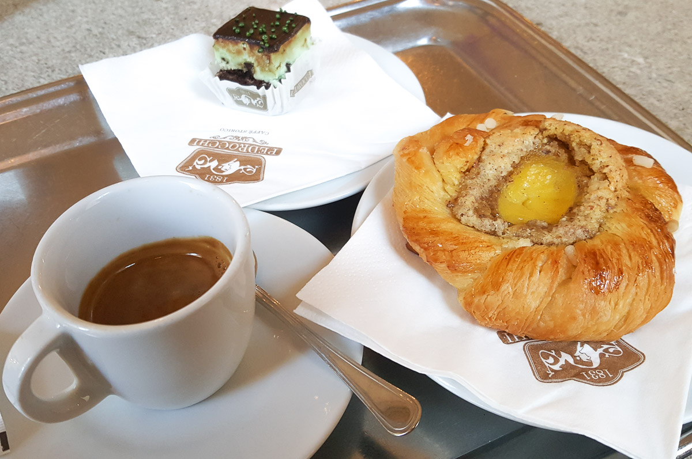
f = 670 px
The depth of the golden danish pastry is 8.9 inches.
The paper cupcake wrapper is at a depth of 11.7 inches.
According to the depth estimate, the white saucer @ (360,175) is 10.4 inches from the camera.
